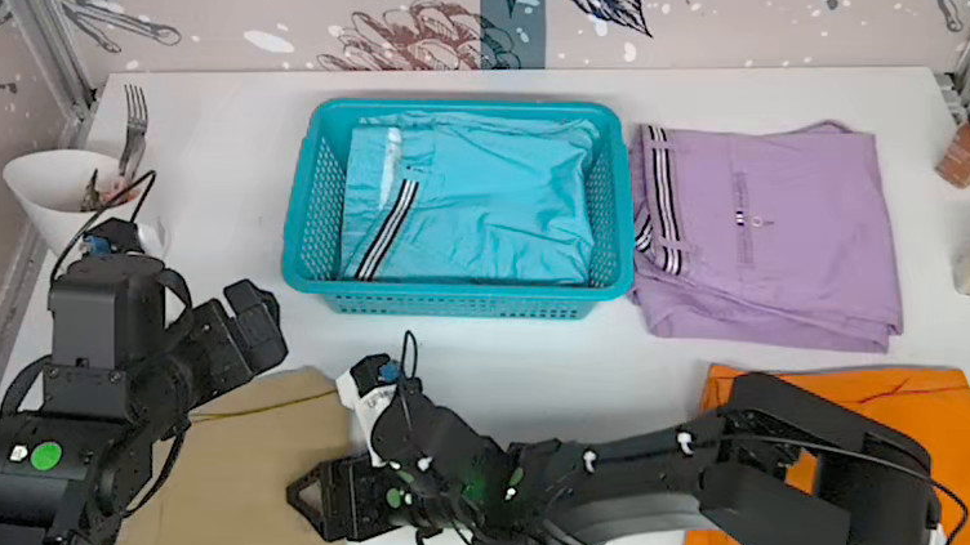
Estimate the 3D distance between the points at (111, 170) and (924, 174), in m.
0.945
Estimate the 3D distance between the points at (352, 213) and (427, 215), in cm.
8.5
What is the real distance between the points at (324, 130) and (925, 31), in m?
0.790
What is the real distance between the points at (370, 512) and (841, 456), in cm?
40.4
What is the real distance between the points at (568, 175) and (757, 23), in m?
0.371
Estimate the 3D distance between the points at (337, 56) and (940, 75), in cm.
80.8
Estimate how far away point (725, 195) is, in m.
1.092
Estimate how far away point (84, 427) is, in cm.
51.6
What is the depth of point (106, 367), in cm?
54.1
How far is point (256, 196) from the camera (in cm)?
111.0
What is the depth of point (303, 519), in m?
0.821
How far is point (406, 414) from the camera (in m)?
0.720
